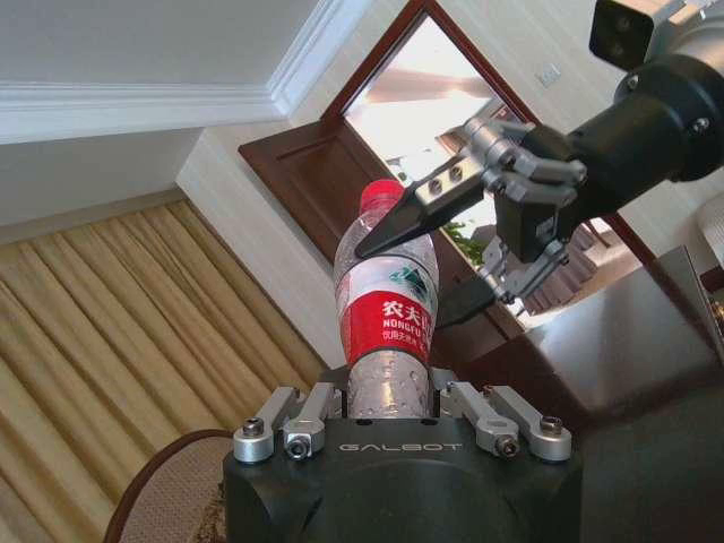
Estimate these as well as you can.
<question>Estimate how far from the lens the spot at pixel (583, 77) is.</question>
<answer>6.9 ft</answer>
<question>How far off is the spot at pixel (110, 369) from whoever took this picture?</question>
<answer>7.1 ft</answer>
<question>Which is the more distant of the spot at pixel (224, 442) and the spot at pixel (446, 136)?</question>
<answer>the spot at pixel (446, 136)</answer>
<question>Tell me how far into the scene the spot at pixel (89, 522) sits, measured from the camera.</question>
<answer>5.9 ft</answer>
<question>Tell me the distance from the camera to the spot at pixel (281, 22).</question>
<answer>7.9 ft</answer>
